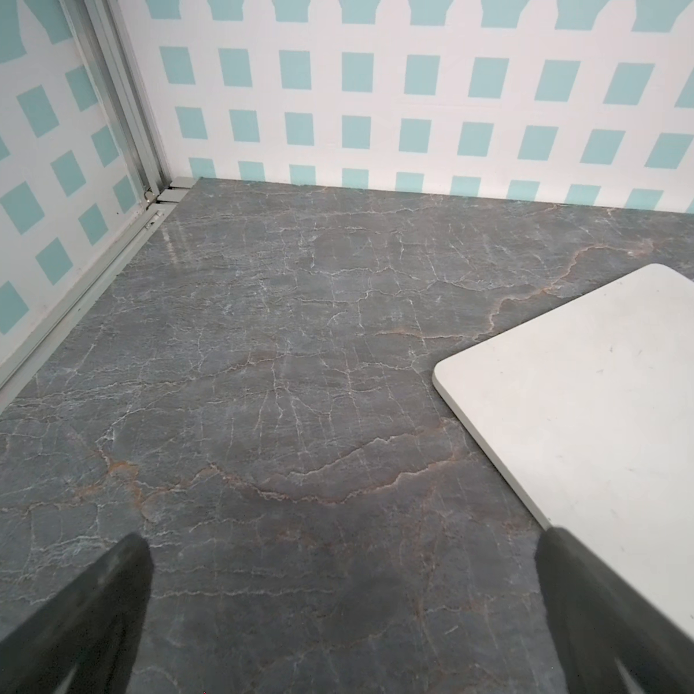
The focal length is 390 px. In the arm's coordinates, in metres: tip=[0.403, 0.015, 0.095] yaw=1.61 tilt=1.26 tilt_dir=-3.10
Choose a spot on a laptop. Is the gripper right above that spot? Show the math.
Laptop: pixel (681, 421)
Where the gripper would land: (344, 634)
Offset right in the picture ≈ 0.184 m
Offset up in the picture ≈ 0.087 m
Picture right, in the arm's axes = (cos(yaw), sin(yaw)) = (cos(1.61), sin(1.61)) = (-0.039, 0.999)
Picture up, in the arm's axes = (-sin(yaw), cos(yaw)) = (-0.999, -0.039)
Move = offset right × picture right + offset up × picture up = 0.184 × (-0.039, 0.999) + 0.087 × (-0.999, -0.039) = (-0.094, 0.180) m
New position = tip + move = (0.403, 0.015) + (-0.094, 0.180) = (0.309, 0.195) m
Distance to move = √((-0.094)² + 0.180²) = 0.203 m
Lined up (within 0.02 m)? 0.203 ≥ 0.02, so no
